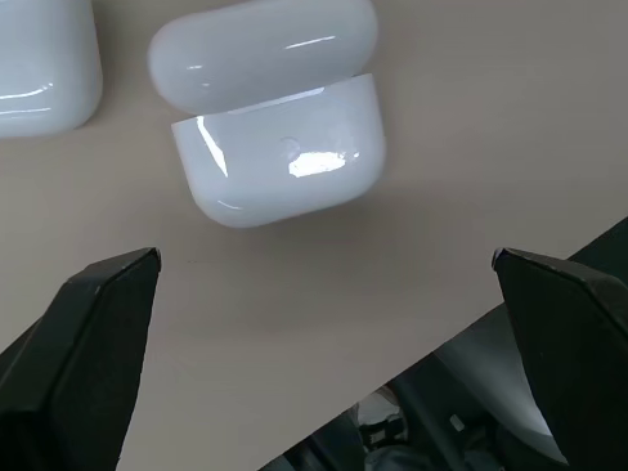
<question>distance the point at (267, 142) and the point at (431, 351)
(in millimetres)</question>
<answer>80 mm</answer>
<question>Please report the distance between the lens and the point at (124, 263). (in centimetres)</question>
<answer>8.3 cm</answer>
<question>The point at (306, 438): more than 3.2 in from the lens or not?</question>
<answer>yes</answer>
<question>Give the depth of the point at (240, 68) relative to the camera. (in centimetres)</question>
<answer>11.0 cm</answer>
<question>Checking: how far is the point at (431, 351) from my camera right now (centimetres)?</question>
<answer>15.3 cm</answer>
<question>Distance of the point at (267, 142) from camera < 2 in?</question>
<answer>no</answer>
